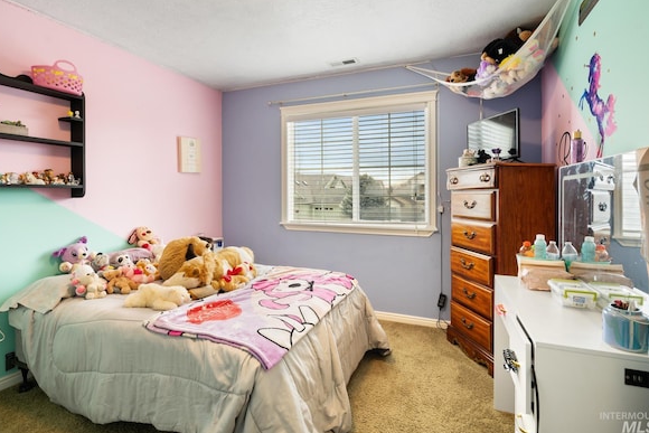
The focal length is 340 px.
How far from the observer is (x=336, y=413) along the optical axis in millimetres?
1680

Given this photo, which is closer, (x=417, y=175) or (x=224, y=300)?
(x=224, y=300)

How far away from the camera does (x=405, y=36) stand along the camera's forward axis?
8.88 ft

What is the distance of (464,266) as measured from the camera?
2645 millimetres

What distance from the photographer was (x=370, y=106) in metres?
3.40

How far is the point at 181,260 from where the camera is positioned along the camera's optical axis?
2.33 m

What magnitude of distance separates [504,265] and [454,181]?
2.61 feet

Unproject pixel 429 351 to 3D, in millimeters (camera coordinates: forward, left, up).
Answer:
(2697, -833, -1077)

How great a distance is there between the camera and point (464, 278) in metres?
2.66

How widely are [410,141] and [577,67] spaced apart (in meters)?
1.49

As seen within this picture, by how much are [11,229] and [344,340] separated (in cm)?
227

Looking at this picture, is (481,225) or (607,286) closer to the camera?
(607,286)

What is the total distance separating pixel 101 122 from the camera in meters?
2.75

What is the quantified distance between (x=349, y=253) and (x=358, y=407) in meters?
1.74

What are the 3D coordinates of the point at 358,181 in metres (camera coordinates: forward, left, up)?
(3.55, -0.36, 0.36)

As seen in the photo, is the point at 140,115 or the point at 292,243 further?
the point at 292,243

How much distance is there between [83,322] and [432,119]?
3049 millimetres

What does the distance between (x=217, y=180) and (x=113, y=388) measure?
275cm

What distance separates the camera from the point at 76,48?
2.57m

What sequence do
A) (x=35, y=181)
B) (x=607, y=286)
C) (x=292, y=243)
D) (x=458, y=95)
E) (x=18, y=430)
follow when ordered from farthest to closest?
(x=292, y=243) > (x=458, y=95) > (x=35, y=181) > (x=18, y=430) > (x=607, y=286)

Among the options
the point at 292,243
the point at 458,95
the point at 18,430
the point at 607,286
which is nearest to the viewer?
the point at 607,286

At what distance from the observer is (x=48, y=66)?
228cm

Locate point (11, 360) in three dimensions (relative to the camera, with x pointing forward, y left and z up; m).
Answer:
(2.22, 2.05, -0.95)
